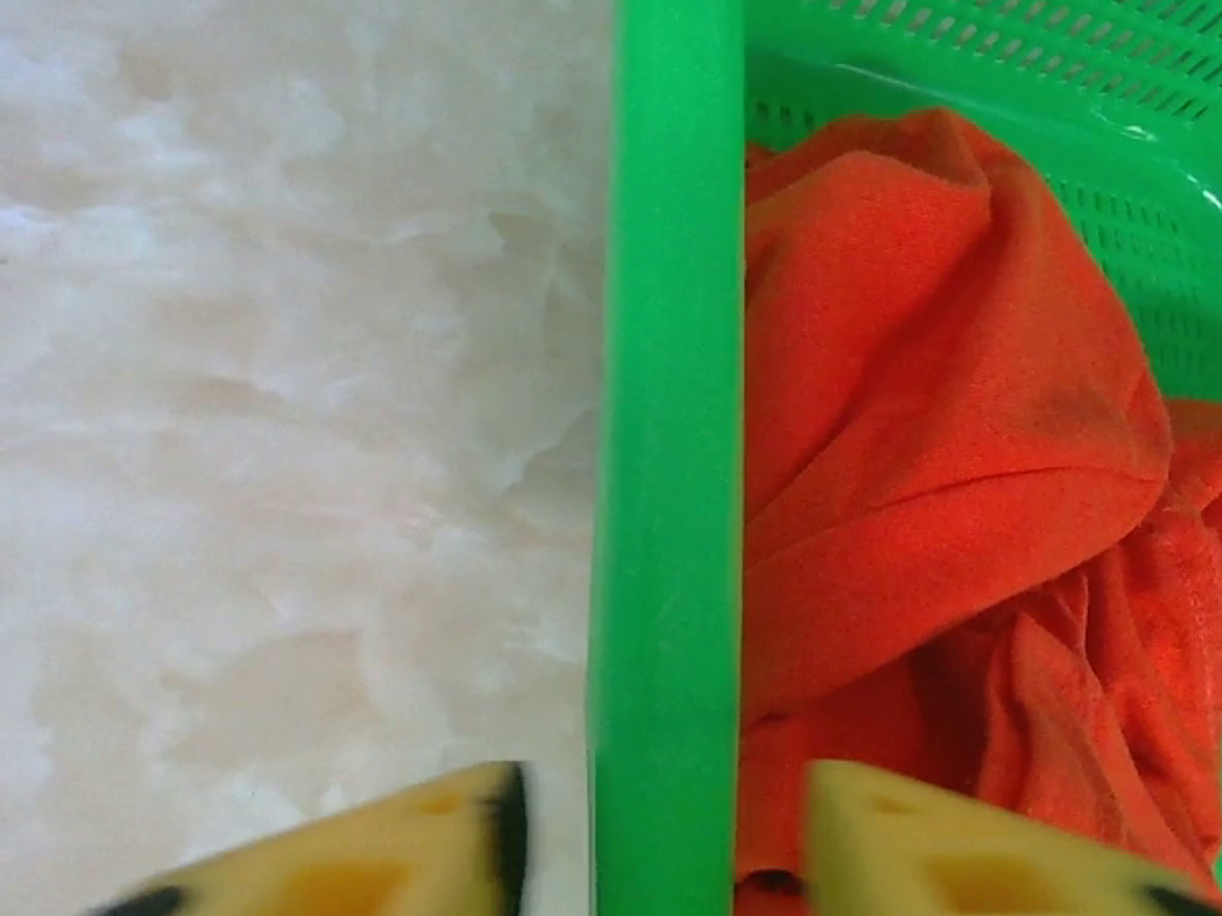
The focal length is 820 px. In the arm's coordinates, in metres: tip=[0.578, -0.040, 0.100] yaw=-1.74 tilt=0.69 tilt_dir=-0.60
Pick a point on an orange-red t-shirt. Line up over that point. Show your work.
Orange-red t-shirt: at (933, 445)
Spot straight below the gripper: (667, 802)
Error right in the image ≈ 0.051 m
Error up in the image ≈ 0.048 m
Image right, in the arm's axes = (cos(yaw), sin(yaw)) = (cos(-1.74), sin(-1.74)) = (-0.168, -0.986)
Image up, in the arm's axes = (-sin(yaw), cos(yaw)) = (0.986, -0.168)
Move = error right * image right + error up * image up = 0.051 * (-0.168, -0.986) + 0.048 * (0.986, -0.168) = (0.039, -0.058) m
Goal = tip + move = (0.578, -0.040) + (0.039, -0.058) = (0.617, -0.098) m
Distance to move = sqrt(0.039^2 + (-0.058)^2) = 0.070 m
Lined up before moving (within 0.02 m)? 0.070 >= 0.02, so no
